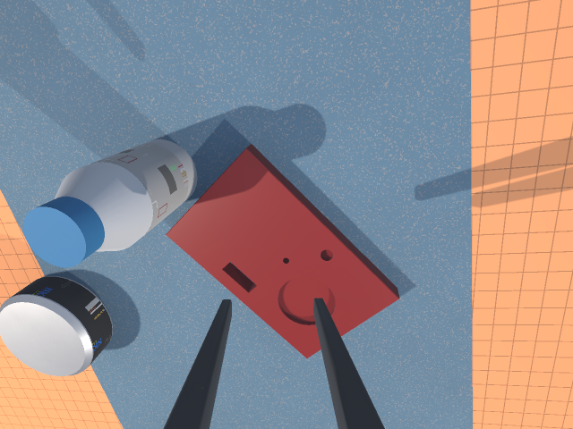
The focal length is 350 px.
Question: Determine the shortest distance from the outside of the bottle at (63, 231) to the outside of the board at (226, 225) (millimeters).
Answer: 6

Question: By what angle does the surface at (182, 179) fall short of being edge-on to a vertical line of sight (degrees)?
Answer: 0

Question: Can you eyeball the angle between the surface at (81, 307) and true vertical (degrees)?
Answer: 0

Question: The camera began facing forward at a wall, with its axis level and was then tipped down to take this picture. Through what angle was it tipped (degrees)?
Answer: 65

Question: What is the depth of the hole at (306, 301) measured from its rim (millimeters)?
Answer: 4

